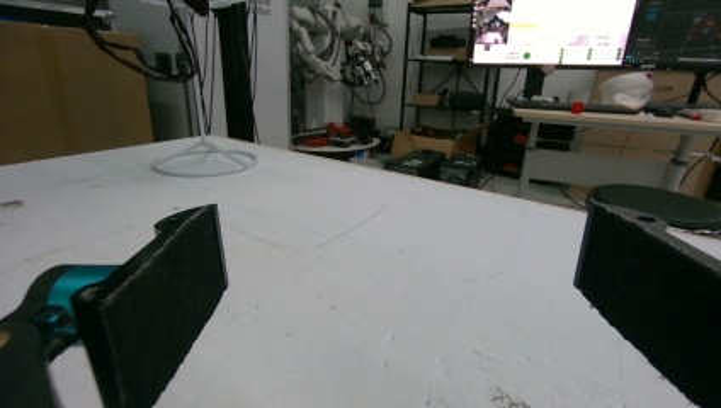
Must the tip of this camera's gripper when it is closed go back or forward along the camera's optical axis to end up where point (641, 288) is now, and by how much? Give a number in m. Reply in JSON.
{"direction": "back", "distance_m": 0.043}

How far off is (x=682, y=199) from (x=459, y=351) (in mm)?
1180

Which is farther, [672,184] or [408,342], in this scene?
[672,184]

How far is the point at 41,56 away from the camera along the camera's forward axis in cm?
144.2

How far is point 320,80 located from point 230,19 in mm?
1742

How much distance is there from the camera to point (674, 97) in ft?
5.274

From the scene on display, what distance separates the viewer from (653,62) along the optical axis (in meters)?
1.455

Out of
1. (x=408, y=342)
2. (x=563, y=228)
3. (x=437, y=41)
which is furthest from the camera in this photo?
(x=437, y=41)

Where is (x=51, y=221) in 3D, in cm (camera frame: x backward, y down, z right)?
(-32.4, 1.6, -27.3)

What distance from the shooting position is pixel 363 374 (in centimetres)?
17.6

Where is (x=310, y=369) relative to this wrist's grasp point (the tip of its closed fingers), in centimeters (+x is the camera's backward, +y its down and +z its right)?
(-6.5, 7.4, -3.3)

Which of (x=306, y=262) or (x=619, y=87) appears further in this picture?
(x=619, y=87)

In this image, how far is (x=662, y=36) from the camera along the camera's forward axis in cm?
141.7

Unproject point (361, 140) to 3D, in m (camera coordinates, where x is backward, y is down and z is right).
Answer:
(-3.312, -0.564, 0.008)

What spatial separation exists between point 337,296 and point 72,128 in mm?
1861

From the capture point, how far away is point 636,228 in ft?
0.228

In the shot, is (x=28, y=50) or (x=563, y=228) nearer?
(x=563, y=228)

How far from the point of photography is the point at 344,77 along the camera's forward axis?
309.6 cm

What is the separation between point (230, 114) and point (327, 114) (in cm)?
187.3

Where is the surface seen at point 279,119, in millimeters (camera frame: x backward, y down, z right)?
(-2586, -584, -564)

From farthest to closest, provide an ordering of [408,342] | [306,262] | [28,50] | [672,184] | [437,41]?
[437,41] → [672,184] → [28,50] → [306,262] → [408,342]

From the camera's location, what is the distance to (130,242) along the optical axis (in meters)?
0.293

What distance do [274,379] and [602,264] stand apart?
147 mm

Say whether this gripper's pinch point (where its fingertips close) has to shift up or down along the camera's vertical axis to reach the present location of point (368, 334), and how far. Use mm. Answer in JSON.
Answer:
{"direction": "down", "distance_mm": 65}

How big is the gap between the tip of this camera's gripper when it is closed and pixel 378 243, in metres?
0.193

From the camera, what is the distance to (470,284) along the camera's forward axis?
0.821ft

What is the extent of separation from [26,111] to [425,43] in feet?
9.247
